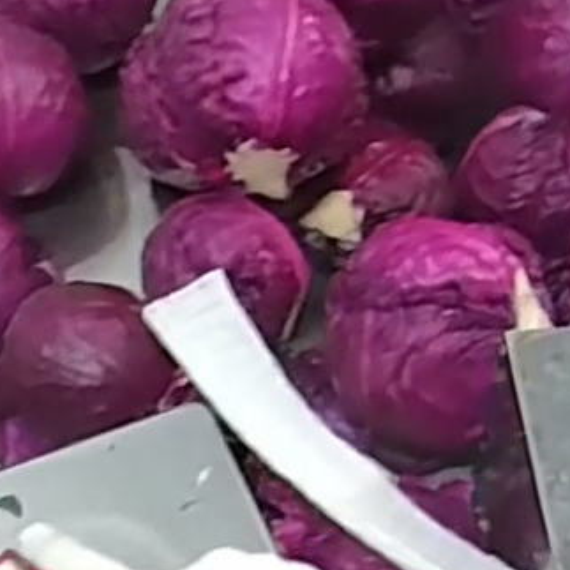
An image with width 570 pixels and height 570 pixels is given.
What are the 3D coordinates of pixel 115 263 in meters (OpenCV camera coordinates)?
(-0.119, -0.014, 0.812)

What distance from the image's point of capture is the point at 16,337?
25.93 inches

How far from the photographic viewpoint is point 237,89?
658 millimetres

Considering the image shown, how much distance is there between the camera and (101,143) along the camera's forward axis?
90.8 cm

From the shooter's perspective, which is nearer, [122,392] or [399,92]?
[122,392]

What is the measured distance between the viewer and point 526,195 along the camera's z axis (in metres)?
0.73

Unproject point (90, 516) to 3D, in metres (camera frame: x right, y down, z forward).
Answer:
(-0.098, 0.116, 0.564)

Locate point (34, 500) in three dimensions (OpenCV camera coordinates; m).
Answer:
(-0.126, 0.108, 0.566)

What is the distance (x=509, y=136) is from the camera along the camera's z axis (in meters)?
0.74

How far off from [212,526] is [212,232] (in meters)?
0.19

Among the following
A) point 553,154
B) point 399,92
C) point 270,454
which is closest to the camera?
point 270,454

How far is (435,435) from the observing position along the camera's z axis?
63.1 cm

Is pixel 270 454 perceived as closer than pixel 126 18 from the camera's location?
Yes

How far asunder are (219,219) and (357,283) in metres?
0.10

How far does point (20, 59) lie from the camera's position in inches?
30.71

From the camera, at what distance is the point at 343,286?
655 millimetres

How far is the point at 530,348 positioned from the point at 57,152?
40.0 centimetres

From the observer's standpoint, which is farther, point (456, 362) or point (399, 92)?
point (399, 92)

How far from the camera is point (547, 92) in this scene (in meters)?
0.77

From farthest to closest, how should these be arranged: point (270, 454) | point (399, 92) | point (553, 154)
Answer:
1. point (399, 92)
2. point (553, 154)
3. point (270, 454)

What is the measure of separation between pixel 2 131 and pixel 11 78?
0.113 ft

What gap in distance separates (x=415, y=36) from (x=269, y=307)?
0.23m

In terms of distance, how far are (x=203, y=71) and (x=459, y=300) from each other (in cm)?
19.3
